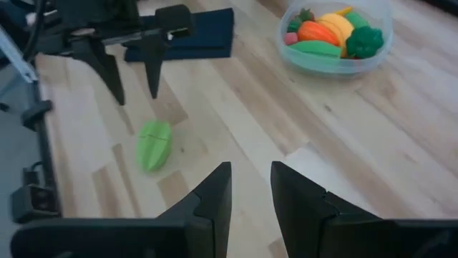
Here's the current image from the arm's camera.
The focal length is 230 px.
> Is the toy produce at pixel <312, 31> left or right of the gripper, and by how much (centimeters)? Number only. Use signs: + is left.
-12.5
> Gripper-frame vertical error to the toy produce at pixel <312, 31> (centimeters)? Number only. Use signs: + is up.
+7.4
